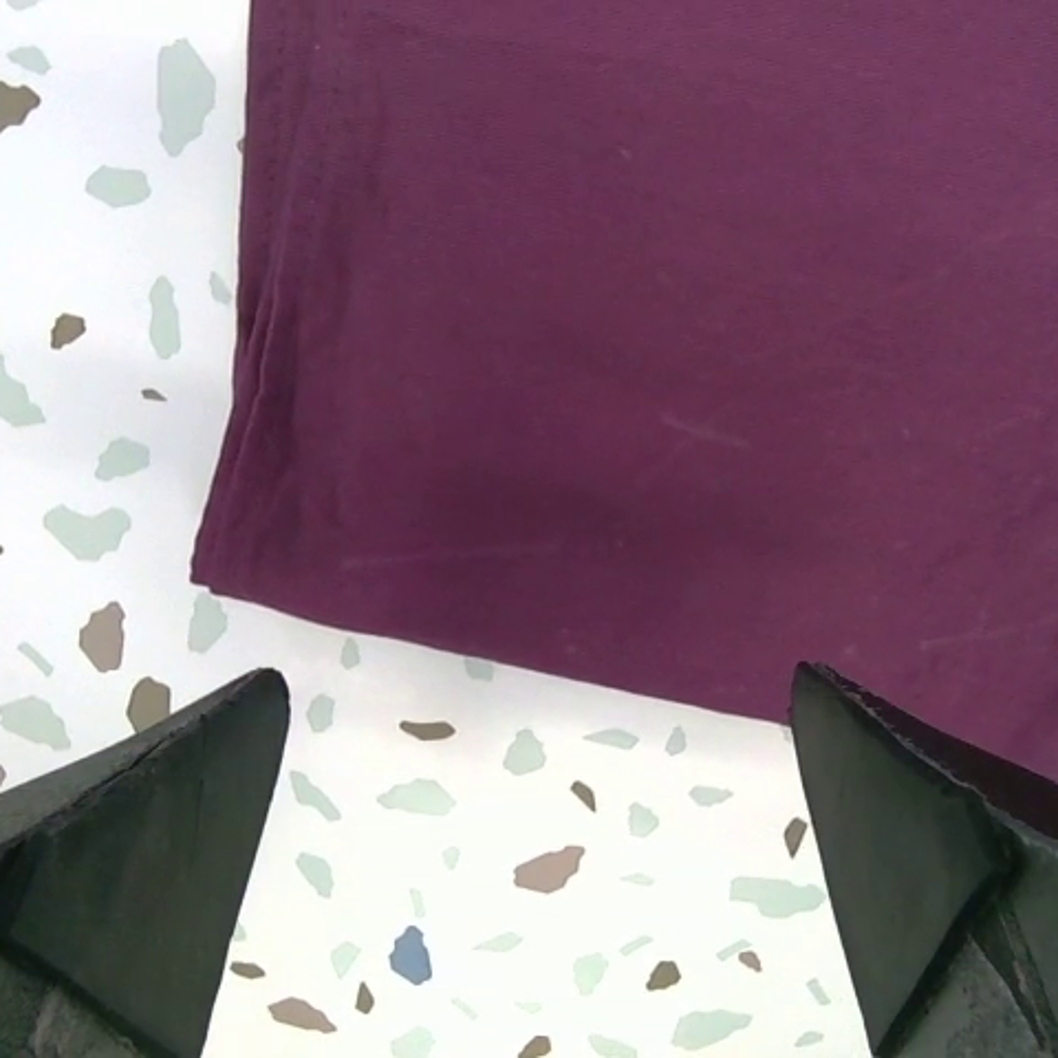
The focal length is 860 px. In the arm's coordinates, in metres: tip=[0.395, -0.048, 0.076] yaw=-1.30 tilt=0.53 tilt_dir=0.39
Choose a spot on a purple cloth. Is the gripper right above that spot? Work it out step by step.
Purple cloth: pixel (702, 342)
Going straight down, the gripper lands at: (567, 562)
Gap right in the picture ≈ 0.029 m
Gap up in the picture ≈ 0.052 m
Picture right, in the arm's axes = (cos(yaw), sin(yaw)) = (cos(-1.30), sin(-1.30)) = (0.267, -0.964)
Picture up, in the arm's axes = (-sin(yaw), cos(yaw)) = (0.964, 0.267)
Move = gap right × picture right + gap up × picture up = 0.029 × (0.267, -0.964) + 0.052 × (0.964, 0.267) = (0.058, -0.014) m
Target = tip + move = (0.395, -0.048) + (0.058, -0.014) = (0.453, -0.062) m
Length of the move = √(0.058² + (-0.014)²) = 0.060 m
Lined up (within 0.02 m)? 0.060 ≥ 0.02, so no
